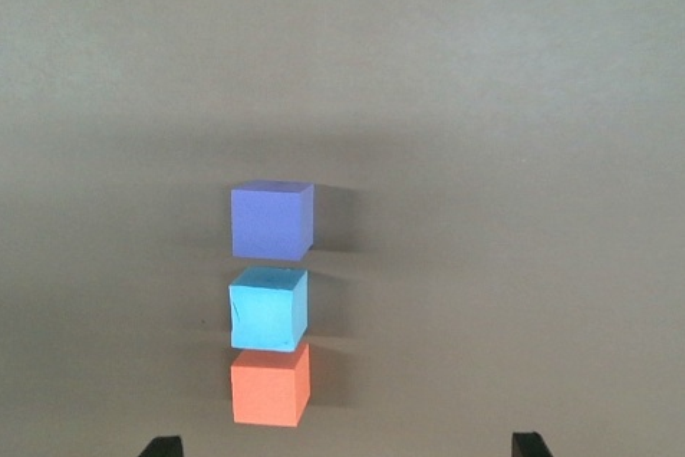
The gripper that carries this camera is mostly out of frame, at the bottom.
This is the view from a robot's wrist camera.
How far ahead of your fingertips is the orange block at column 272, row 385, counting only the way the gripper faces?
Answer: ~35.2 cm
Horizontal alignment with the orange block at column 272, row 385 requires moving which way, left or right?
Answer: left
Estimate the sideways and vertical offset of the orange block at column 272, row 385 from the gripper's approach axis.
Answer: left 9.3 cm and down 11.9 cm
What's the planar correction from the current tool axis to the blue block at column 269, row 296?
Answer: left 9.1 cm and down 3.0 cm
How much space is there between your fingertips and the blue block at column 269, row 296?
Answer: ~35.1 cm
